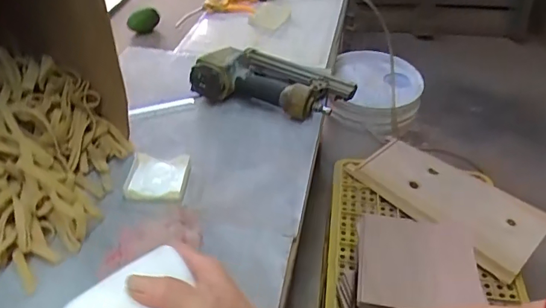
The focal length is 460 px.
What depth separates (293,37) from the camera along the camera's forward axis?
91.2 cm

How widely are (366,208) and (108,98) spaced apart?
0.670 metres

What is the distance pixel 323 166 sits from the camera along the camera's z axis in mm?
1371

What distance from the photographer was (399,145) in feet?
3.889

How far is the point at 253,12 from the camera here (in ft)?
3.285

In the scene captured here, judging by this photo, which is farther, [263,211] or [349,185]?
[349,185]

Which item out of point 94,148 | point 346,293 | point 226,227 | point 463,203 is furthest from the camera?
point 463,203

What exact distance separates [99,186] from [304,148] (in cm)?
28.0

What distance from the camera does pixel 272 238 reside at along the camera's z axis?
540 mm

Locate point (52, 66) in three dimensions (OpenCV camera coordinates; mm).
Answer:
(-312, -124, 654)

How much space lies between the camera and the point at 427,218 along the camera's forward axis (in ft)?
3.387

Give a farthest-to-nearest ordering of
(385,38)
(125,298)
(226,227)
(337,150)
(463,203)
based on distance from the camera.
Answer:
(385,38) > (337,150) > (463,203) > (226,227) > (125,298)

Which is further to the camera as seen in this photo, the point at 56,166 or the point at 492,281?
the point at 492,281

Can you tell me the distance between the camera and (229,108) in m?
0.732

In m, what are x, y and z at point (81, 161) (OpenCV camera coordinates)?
(-0.254, 0.010, 0.612)

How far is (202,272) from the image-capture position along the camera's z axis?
36.3cm

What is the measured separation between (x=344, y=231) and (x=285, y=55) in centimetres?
41.0

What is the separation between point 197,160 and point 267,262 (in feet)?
0.652

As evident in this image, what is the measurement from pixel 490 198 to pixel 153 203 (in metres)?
0.825

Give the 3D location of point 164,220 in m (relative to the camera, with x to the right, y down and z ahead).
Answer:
(-0.126, 0.077, 0.535)

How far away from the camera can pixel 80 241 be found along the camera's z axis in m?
0.529

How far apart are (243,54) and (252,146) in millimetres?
180
